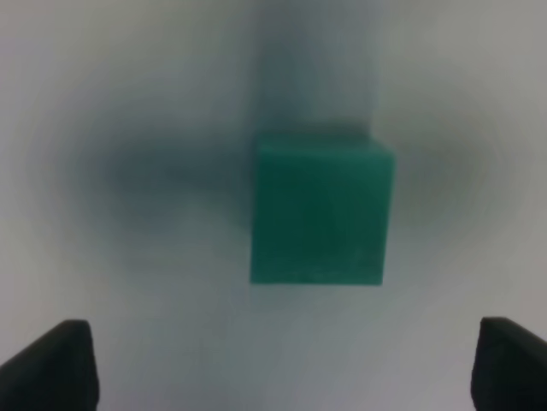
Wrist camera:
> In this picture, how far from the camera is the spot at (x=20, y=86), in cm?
19.2 cm
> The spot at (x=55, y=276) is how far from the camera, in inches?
8.3 in
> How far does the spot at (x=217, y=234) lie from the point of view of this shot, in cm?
20.5 cm
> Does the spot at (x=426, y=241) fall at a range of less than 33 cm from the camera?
yes
